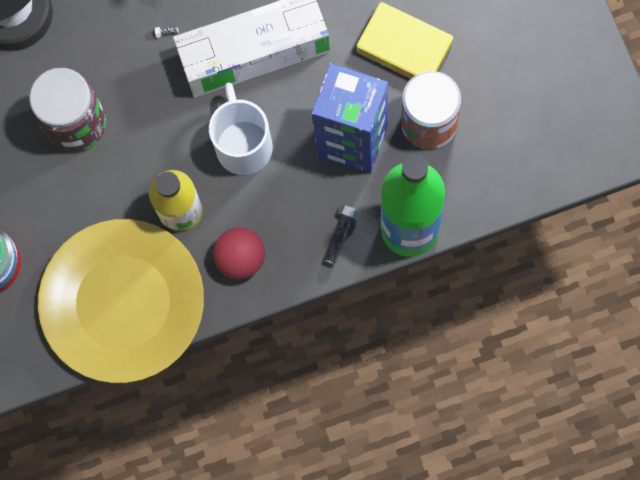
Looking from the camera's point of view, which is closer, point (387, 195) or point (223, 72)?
point (387, 195)

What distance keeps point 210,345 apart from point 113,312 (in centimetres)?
72.6

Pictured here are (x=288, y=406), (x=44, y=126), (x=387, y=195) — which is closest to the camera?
(x=387, y=195)

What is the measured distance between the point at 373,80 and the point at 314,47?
0.20 meters

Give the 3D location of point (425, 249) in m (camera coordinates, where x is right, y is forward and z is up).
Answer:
(0.136, 2.149, -0.012)

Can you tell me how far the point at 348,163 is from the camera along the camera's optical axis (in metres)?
2.18

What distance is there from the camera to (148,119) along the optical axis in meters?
2.22

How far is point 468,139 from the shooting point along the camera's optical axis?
2202mm

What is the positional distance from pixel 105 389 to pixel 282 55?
0.90 m

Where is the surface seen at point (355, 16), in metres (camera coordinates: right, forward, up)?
(0.048, 2.246, 0.301)

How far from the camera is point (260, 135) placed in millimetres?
2208

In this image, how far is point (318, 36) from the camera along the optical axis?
2168 mm

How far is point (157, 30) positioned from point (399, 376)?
87.8 cm

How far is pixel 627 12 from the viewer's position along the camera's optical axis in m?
2.99

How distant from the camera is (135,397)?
2.86 m

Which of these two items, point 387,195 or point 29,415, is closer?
point 387,195

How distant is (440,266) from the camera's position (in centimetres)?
289.5
